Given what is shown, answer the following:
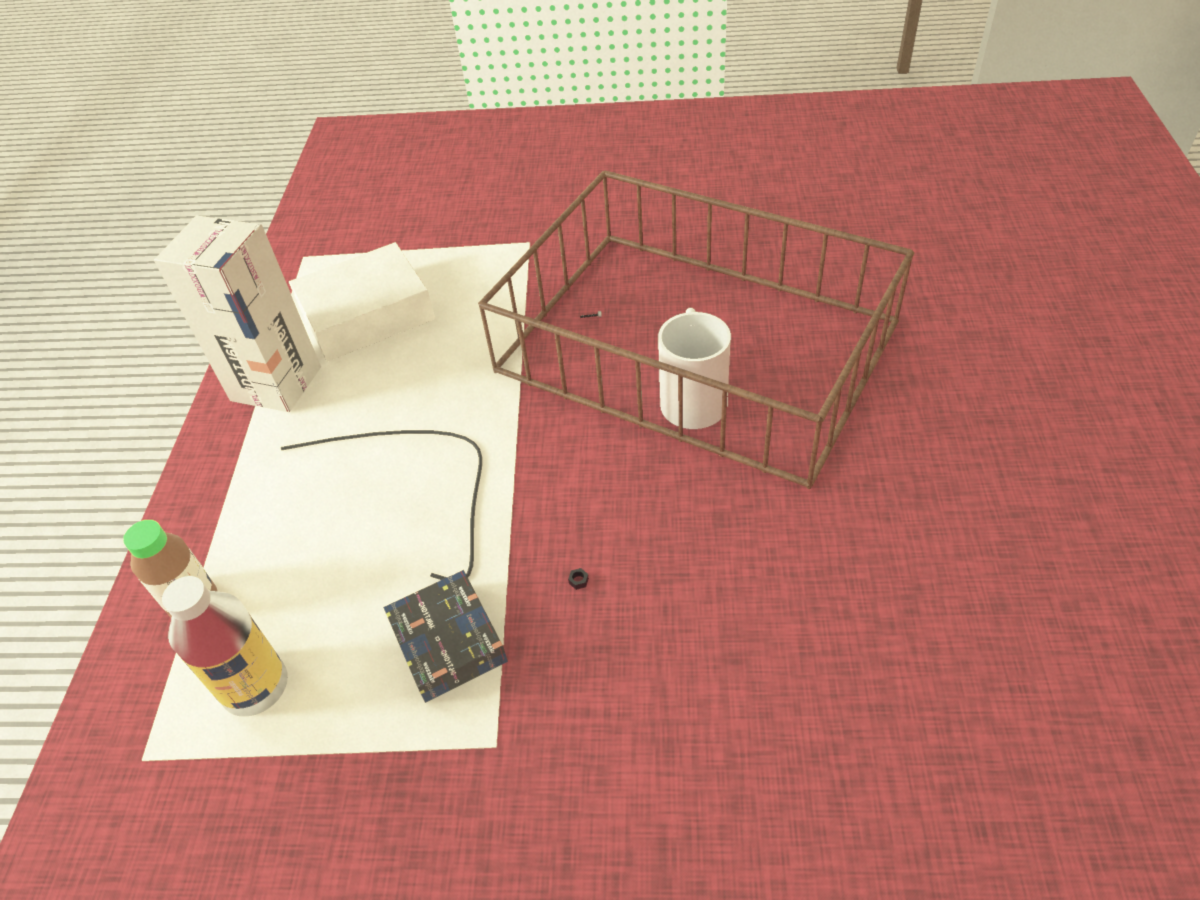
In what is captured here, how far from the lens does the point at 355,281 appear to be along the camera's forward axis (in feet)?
3.473

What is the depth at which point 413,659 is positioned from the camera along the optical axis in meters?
0.756

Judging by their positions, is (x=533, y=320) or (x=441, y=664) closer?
(x=441, y=664)

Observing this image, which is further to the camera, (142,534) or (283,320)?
(283,320)

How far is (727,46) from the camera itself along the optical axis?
10.605 ft

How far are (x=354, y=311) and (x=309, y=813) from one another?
0.537 m

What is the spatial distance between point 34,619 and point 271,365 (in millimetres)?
1311

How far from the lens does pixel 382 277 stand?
1.060 meters

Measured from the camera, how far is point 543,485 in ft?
2.962

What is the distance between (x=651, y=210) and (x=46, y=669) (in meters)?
1.493

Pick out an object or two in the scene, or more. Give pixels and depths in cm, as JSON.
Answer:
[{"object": "box", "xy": [240, 311], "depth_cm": 88.3}, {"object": "bottle", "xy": [224, 647], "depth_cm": 69.2}]

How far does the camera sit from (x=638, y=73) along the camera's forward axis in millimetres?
1823

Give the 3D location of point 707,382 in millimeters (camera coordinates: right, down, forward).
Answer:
(98, -61, 840)

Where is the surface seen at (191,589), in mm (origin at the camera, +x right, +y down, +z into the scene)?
(-299, 102, 675)

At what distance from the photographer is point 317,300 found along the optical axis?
1.041 meters

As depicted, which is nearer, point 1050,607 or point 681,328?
point 1050,607

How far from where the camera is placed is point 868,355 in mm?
926

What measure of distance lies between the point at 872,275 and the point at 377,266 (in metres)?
0.575
